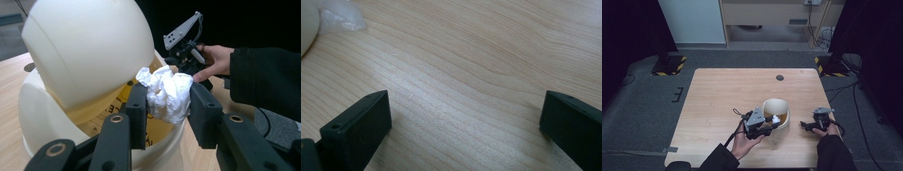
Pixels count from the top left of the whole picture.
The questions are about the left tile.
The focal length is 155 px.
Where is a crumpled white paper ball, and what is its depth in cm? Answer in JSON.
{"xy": [167, 92], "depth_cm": 9.1}
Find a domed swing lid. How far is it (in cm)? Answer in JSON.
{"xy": [89, 50], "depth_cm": 8.4}
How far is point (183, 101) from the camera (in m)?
0.092
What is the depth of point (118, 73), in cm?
10.0
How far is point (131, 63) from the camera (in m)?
0.106
